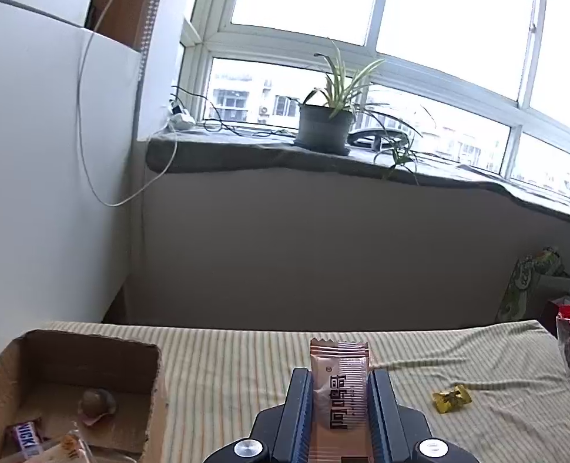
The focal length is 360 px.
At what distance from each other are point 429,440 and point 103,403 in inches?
12.36

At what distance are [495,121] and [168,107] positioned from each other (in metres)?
1.548

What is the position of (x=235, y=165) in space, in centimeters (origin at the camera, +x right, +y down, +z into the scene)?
(-11.0, -14.6, 79.2)

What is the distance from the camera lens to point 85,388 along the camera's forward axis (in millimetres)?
305

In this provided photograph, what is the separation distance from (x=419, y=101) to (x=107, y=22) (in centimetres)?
138.4

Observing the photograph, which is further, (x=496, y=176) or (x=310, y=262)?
(x=496, y=176)

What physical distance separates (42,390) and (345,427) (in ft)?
1.119

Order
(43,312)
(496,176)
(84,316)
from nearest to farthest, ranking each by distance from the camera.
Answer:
(43,312), (84,316), (496,176)

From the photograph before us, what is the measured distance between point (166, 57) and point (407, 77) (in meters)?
1.097

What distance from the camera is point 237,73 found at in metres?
1.452

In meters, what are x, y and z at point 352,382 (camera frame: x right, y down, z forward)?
(0.022, 0.051, 0.112)

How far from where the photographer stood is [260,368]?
0.381m

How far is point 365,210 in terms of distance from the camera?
0.847m

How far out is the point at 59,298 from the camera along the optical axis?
0.459m

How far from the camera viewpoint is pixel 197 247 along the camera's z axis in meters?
0.838

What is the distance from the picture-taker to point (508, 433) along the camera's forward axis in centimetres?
29.5

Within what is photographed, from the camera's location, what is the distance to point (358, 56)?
1.445 meters

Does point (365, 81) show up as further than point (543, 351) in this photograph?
Yes

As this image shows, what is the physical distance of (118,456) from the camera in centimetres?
23.8

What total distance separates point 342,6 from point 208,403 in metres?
1.606

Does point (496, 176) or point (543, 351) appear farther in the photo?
point (496, 176)

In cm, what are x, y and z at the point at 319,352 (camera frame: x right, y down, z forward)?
(1.2, 4.4, 12.5)

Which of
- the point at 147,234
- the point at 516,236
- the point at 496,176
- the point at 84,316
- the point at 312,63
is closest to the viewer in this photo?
the point at 84,316
